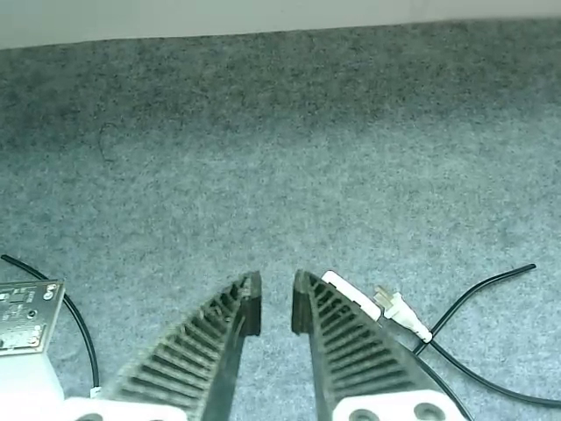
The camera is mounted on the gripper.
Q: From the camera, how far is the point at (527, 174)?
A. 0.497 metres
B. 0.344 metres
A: B
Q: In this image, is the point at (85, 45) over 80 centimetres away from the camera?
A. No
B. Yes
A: A
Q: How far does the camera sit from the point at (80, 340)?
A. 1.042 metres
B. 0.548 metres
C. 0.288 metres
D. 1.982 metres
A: C
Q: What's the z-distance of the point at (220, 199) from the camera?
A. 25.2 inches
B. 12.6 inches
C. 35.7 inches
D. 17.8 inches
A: B
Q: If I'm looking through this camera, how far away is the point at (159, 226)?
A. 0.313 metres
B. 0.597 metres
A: A
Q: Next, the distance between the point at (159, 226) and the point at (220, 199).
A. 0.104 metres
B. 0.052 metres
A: B
